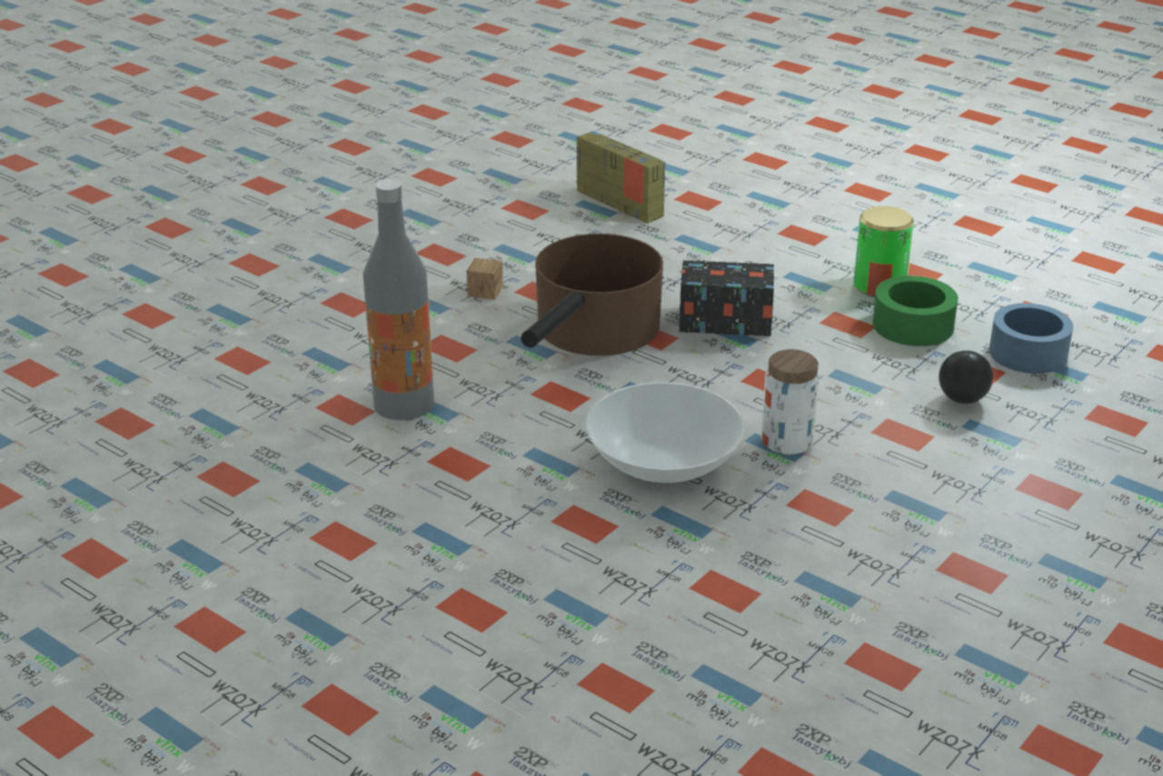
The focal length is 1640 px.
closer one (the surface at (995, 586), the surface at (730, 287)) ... The surface at (995, 586).
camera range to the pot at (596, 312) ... 2.1 meters.
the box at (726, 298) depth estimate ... 2.2 meters.
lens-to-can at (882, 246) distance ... 2.2 meters.
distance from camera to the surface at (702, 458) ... 1.9 meters.
